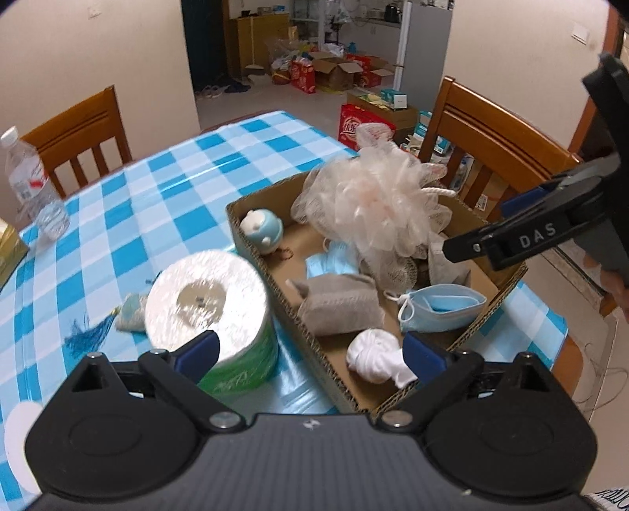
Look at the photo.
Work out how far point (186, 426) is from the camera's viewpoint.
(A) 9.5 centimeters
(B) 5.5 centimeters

B

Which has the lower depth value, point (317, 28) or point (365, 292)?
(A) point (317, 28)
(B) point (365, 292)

B

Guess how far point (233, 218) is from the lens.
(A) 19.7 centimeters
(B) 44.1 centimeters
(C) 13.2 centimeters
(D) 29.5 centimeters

D

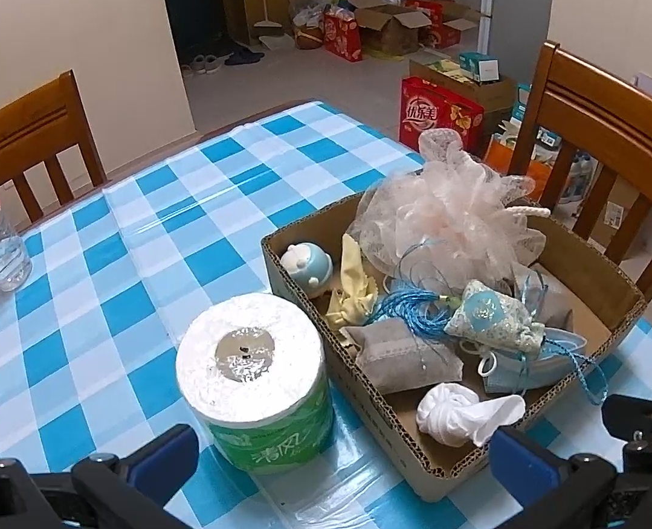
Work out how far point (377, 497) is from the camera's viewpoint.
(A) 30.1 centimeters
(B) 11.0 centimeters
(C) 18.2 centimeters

A

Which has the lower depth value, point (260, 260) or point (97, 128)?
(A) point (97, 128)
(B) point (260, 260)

B

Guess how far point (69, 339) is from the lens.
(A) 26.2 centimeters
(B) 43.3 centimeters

B

